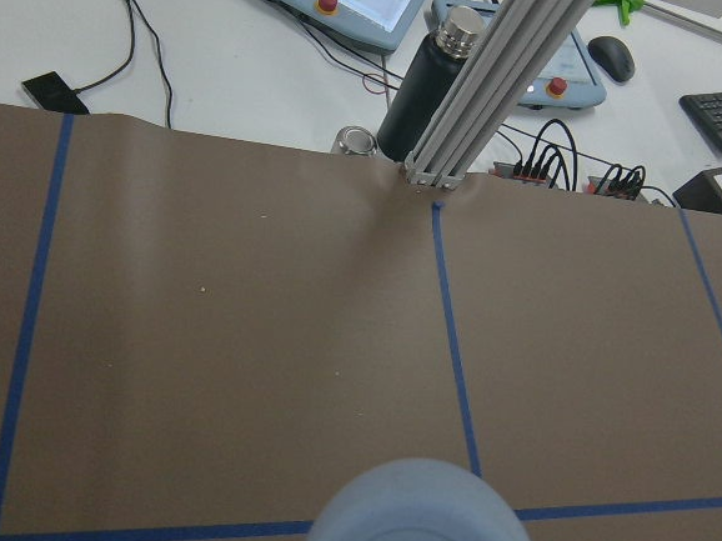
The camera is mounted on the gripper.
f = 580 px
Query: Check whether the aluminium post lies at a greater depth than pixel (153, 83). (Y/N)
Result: N
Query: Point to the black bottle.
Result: (429, 86)
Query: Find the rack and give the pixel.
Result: I can't answer that: there isn't a rack in the photo.
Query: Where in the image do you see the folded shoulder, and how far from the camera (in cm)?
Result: I can't see the folded shoulder here.
